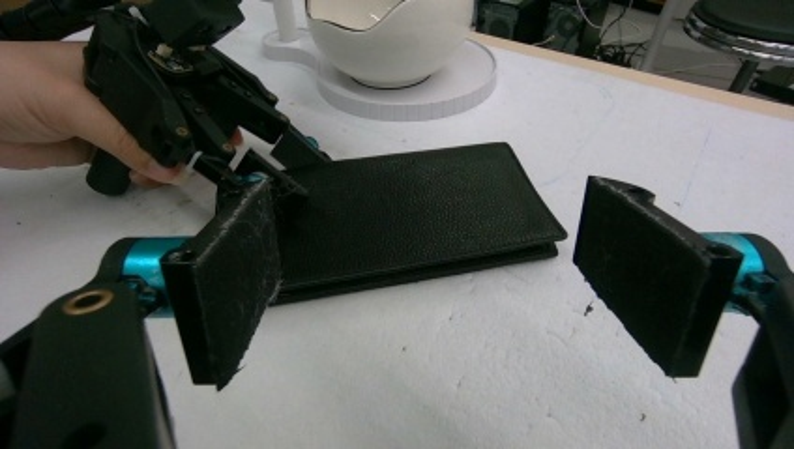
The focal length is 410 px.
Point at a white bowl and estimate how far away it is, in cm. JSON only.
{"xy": [386, 40], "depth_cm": 28.7}
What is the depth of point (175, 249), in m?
0.074
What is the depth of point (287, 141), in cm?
25.9
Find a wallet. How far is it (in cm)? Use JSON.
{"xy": [409, 217], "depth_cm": 22.4}
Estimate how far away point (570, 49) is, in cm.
153.9
